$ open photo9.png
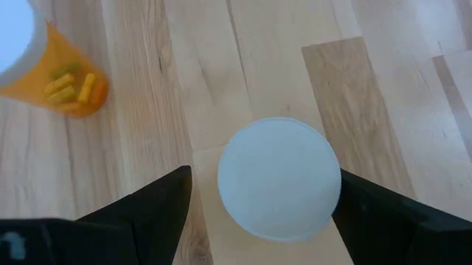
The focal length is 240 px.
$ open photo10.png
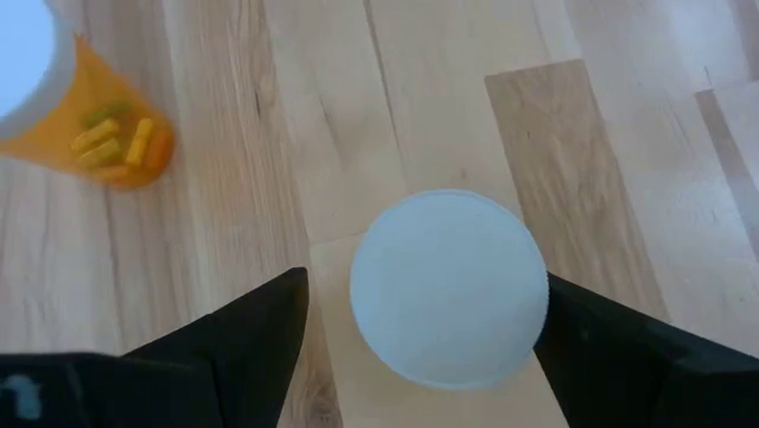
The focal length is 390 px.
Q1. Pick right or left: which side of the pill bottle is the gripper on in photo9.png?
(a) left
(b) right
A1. (b) right

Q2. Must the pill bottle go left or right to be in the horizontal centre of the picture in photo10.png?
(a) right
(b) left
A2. (a) right

